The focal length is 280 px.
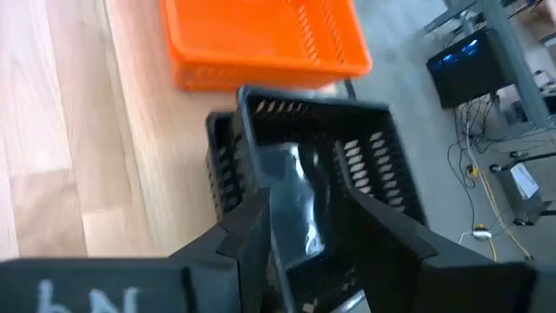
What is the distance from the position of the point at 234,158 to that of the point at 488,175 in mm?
2558

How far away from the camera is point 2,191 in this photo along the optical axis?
249mm

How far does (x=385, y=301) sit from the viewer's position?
70mm

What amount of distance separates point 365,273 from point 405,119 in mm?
1891

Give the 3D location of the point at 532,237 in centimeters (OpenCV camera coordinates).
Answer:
(196.5, 61.9, 215.9)

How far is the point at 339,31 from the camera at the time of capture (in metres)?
0.259

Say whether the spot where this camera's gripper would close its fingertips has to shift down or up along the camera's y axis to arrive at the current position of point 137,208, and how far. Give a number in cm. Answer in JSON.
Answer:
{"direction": "down", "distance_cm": 3.6}

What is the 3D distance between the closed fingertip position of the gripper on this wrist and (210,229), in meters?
0.048

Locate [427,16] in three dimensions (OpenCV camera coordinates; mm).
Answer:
(1255, -1184, 2344)

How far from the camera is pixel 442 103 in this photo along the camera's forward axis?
208.2cm

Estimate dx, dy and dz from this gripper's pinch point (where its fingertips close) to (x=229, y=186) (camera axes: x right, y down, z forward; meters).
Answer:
(-0.038, -0.003, 0.047)

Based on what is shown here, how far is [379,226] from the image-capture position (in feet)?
0.241

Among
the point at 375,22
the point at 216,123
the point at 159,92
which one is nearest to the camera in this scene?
the point at 216,123

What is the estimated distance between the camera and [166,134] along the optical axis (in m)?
0.192

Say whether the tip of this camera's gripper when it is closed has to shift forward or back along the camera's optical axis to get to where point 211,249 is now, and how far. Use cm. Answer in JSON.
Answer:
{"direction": "back", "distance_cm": 4.8}

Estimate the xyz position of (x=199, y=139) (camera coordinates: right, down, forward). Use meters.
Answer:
(-0.058, -0.013, 0.205)

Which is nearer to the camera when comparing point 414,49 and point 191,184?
point 191,184

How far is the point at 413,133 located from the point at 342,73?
5.775 feet

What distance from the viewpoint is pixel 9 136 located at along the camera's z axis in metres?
0.262

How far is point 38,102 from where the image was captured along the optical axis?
281 mm

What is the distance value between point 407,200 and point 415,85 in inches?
78.56

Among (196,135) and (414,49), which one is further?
(414,49)

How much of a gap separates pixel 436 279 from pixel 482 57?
7.689ft

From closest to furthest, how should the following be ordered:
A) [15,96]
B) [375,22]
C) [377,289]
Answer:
[377,289], [15,96], [375,22]

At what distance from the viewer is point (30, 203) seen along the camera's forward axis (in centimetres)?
25.7

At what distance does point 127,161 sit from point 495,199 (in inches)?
100.11

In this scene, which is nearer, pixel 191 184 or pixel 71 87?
pixel 191 184
